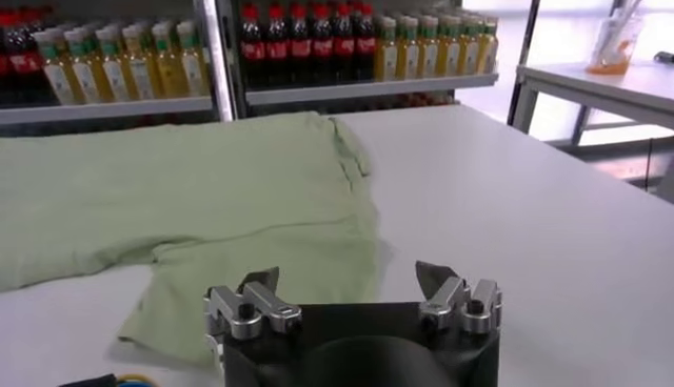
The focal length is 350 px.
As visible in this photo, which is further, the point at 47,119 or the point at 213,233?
the point at 47,119

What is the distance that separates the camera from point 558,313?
0.250m

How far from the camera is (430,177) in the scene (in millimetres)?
430

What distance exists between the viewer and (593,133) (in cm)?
234.1

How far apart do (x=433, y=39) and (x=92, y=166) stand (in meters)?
1.053

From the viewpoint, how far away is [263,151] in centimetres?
49.6

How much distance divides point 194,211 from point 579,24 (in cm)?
231.4

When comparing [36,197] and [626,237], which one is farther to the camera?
[36,197]

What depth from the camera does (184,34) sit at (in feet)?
3.277

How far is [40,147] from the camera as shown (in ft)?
1.696

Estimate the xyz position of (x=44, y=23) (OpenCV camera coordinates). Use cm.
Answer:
(-87.6, -51.5, 102.6)

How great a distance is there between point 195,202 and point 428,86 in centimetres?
100.9

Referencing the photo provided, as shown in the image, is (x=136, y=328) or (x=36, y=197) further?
(x=36, y=197)

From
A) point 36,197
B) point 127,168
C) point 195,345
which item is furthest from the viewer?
point 127,168

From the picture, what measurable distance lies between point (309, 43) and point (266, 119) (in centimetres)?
58.0

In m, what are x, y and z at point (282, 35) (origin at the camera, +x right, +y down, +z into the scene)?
(-0.177, -0.494, 1.058)

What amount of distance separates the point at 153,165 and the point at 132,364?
309mm

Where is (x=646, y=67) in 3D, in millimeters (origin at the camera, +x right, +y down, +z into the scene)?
(882, -376, 1002)

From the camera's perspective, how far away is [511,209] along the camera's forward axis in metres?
0.367

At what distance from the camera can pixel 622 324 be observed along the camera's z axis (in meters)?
0.242

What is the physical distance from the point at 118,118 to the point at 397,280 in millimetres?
1302

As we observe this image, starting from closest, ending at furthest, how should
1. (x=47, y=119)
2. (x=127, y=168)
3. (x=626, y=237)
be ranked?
(x=626, y=237)
(x=127, y=168)
(x=47, y=119)

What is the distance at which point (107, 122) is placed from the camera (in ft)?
4.087
